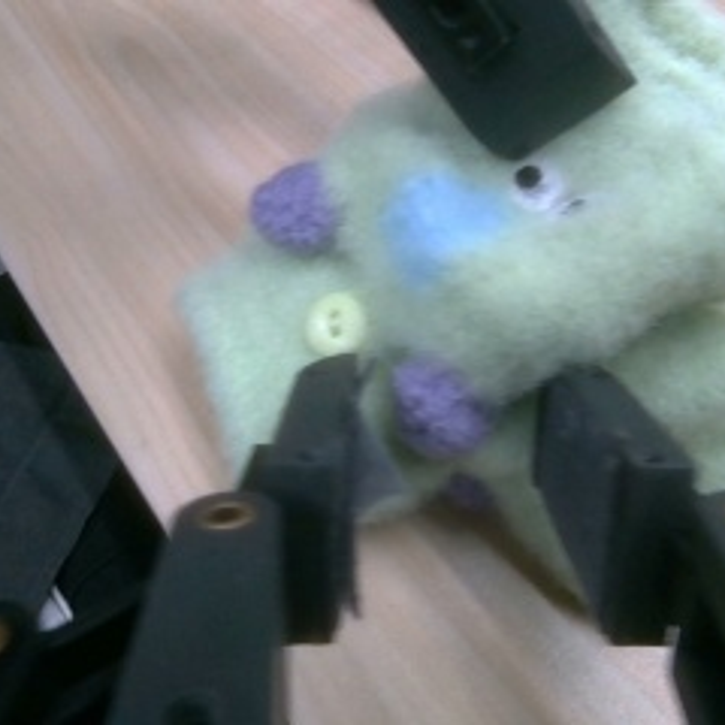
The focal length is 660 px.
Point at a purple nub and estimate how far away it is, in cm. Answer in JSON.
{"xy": [436, 409], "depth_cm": 9.0}
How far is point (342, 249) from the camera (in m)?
0.12
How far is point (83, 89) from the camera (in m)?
0.20
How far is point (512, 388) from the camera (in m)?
0.09
